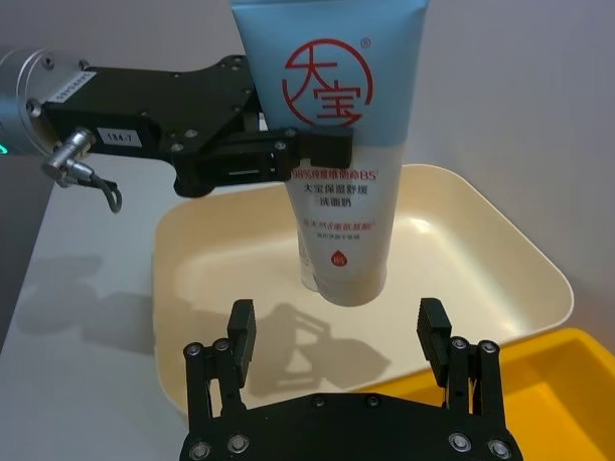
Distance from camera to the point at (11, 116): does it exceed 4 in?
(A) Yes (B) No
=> A
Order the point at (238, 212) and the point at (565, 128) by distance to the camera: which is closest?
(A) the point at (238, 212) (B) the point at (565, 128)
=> B
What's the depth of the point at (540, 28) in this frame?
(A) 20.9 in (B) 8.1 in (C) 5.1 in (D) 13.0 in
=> D
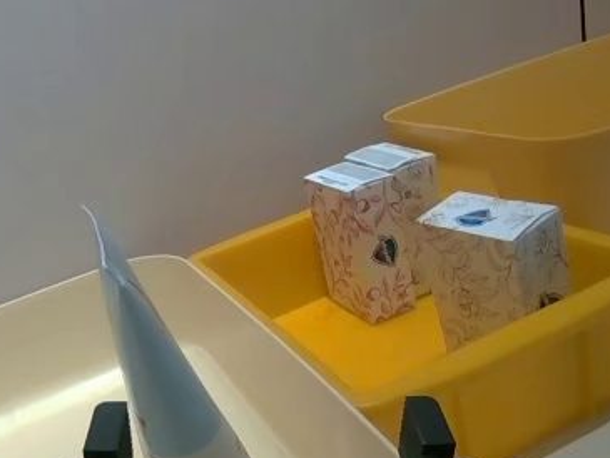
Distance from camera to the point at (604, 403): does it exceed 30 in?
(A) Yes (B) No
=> B
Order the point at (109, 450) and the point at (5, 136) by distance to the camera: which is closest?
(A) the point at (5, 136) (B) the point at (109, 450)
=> B
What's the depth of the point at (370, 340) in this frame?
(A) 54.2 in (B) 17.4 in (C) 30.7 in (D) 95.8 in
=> B
